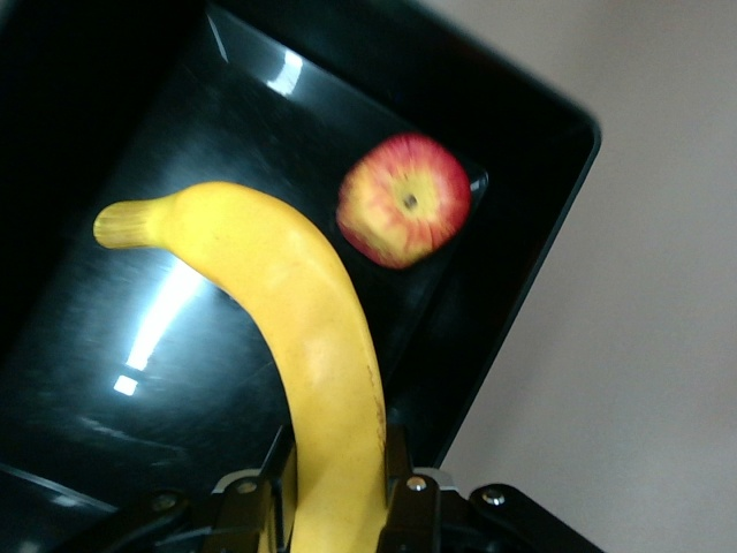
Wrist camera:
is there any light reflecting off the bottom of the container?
yes, there is
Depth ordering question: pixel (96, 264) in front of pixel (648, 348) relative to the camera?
yes
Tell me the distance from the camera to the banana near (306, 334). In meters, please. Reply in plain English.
I'd say 0.138 metres.
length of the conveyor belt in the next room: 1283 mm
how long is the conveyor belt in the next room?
the conveyor belt in the next room is 1283 mm long.
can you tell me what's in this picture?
a black gripper is around a yellow banana over a shiny black tray that also has a red-and-yellow apple in it, with a plain greyish surface off to the right.
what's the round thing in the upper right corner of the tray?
an apple
